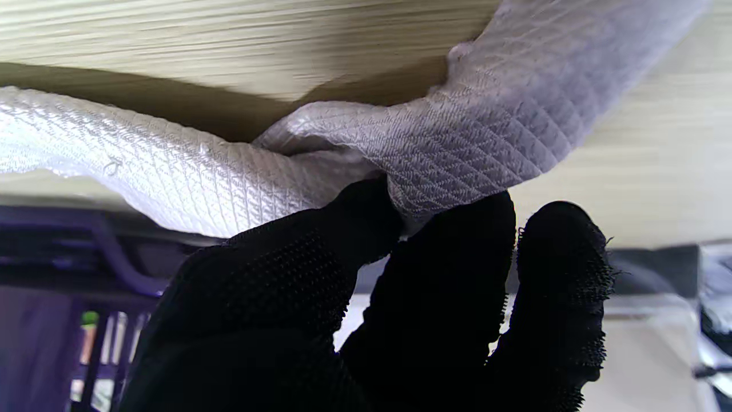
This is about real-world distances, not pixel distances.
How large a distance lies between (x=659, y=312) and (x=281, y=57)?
2.855 feet

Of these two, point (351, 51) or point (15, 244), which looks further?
point (15, 244)

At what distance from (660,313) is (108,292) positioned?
91.0 centimetres

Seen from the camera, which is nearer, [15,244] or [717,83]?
[717,83]

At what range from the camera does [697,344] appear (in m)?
0.606

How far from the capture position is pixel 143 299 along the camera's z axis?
9.91 inches

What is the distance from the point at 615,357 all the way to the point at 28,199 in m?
0.863

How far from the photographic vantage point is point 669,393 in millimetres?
574

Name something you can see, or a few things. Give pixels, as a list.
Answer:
- cloth (435, 143)

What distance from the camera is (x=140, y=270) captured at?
0.804 feet

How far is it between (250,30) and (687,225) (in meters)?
0.468

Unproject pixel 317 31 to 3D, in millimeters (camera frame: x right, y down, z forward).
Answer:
(-10, -47, 81)

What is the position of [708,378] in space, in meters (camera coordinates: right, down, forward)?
(0.683, 0.322, 0.589)

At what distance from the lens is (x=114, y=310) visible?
0.245m

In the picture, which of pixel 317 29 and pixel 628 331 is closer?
pixel 317 29

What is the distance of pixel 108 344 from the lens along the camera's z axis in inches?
9.38

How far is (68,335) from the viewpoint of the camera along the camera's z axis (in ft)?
0.688

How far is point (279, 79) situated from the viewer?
0.100 m
